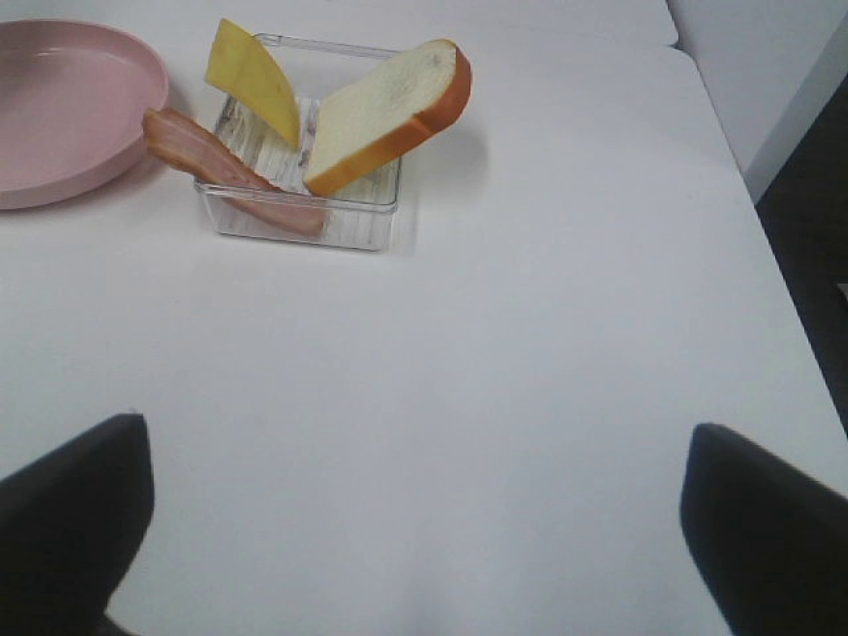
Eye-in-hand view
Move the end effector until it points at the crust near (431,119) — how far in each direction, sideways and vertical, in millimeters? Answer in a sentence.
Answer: Lining up the fingers on the crust near (431,119) means moving them 12 mm right and 25 mm up.
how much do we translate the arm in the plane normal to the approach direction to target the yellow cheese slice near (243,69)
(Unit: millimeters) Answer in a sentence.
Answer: Lining the jaws up with the yellow cheese slice near (243,69) requires a translation of 124 mm left and 52 mm up.
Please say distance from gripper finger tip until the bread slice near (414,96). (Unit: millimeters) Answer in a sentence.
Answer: The gap from the gripper tips to the bread slice near (414,96) is around 363 mm.
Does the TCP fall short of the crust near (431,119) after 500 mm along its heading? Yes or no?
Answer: No
